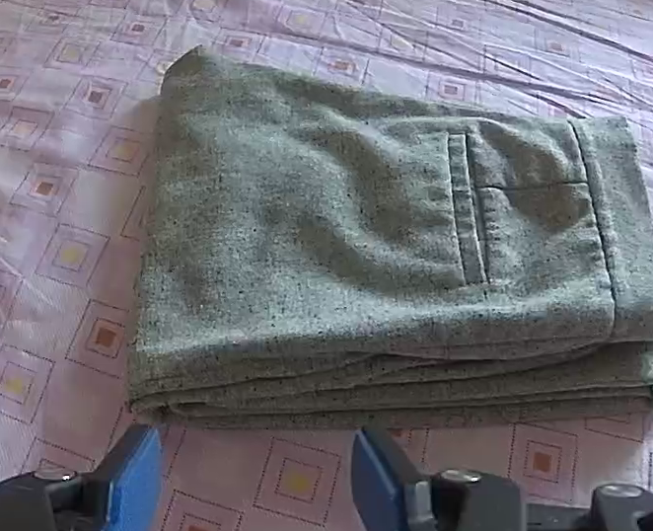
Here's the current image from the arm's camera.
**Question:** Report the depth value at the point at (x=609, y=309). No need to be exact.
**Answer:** About 14 inches

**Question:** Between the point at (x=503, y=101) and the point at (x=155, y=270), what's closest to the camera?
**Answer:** The point at (x=155, y=270)

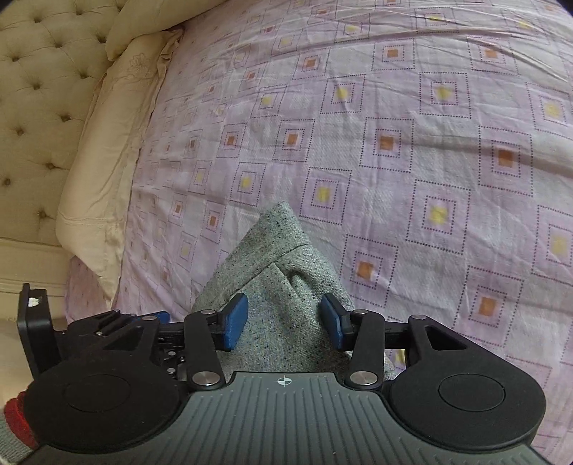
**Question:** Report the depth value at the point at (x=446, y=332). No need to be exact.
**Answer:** About 3 inches

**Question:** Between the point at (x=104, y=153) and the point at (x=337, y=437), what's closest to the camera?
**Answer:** The point at (x=337, y=437)

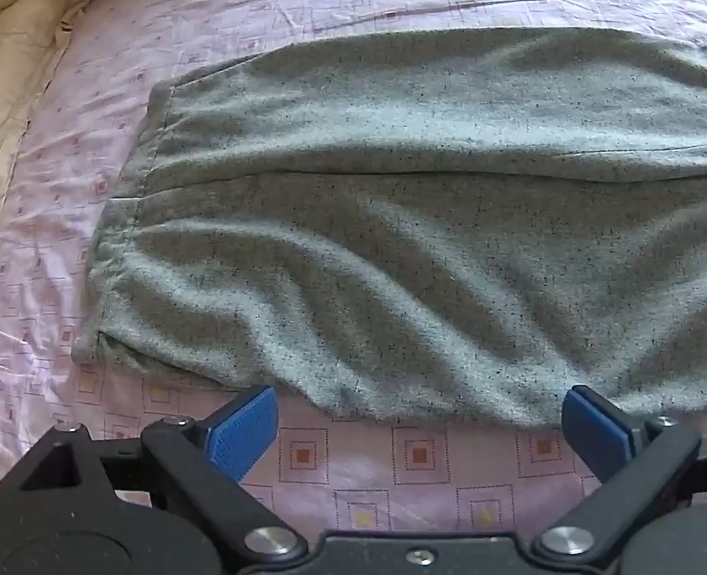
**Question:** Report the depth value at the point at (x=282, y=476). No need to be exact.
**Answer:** About 13 inches

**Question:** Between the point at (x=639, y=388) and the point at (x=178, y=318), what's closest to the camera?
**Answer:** The point at (x=639, y=388)

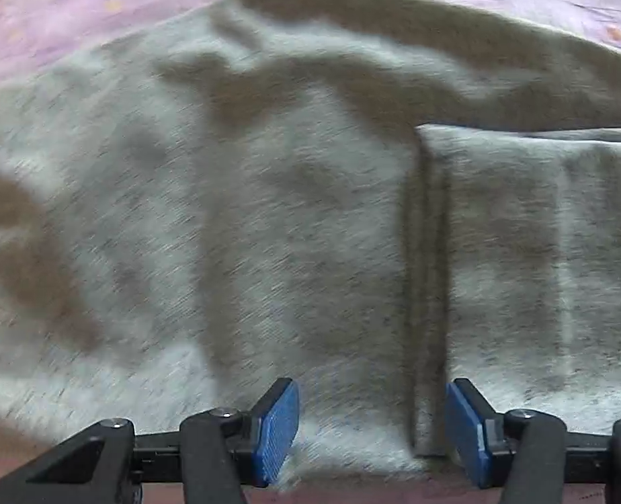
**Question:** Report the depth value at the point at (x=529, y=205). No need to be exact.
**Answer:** About 8 inches

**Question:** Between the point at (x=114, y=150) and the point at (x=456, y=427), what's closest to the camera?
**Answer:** The point at (x=456, y=427)

